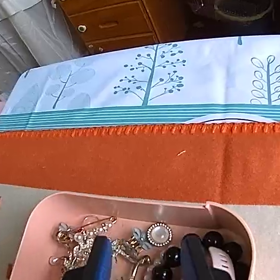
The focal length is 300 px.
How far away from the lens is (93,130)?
0.317 metres

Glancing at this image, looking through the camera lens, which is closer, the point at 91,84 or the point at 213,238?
the point at 213,238

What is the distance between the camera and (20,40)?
3.822 ft

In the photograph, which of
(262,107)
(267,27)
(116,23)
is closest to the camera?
(262,107)

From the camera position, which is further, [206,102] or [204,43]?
[204,43]

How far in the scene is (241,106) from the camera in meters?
0.269

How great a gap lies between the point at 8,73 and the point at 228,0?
1.069 meters

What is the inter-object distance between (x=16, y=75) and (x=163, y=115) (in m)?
1.274

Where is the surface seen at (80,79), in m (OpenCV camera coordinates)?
(-0.079, -0.082, 0.384)

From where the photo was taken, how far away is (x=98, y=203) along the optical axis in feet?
0.733

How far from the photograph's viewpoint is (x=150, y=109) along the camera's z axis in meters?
0.308

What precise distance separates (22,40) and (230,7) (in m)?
0.869

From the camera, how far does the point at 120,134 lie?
0.983 feet

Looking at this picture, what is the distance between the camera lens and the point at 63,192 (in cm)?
22.7

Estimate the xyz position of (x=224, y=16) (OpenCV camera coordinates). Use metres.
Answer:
(0.317, -0.476, 1.030)

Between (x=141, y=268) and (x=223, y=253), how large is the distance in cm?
7.0

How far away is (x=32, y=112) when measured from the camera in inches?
15.07

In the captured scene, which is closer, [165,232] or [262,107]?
[165,232]

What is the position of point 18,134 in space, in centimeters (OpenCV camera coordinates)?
(-15.9, -0.9, 36.6)

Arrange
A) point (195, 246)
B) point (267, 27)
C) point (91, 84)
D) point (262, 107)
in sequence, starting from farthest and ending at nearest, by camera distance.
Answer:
point (267, 27)
point (91, 84)
point (262, 107)
point (195, 246)

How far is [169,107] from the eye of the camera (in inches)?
11.81

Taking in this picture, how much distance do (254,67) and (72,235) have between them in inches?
9.59

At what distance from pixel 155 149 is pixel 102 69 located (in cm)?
15.9
